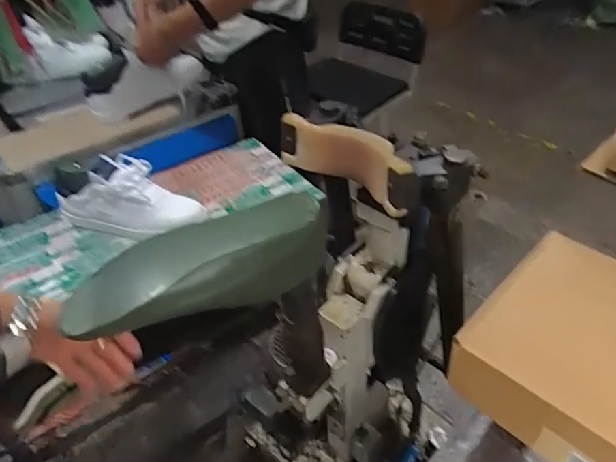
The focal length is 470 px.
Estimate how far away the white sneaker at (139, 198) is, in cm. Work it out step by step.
Edge pixels: (58, 192), (194, 222)
Physical span across the line of sight ≈ 28.7 cm
Apparent span = √((194 - 58)² + (222 - 192)²) = 139 px
Distance from the camera = focal length · physical span / apparent span = 470 · 28.7 / 139 = 97.0 cm
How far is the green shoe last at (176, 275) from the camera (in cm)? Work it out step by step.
Edge pixels: (59, 319), (326, 234)
Physical span across the line of sight ≈ 30.9 cm
Apparent span = √((326 - 59)² + (319 - 234)²) = 280 px
Distance from the camera = focal length · physical span / apparent span = 470 · 30.9 / 280 = 51.9 cm
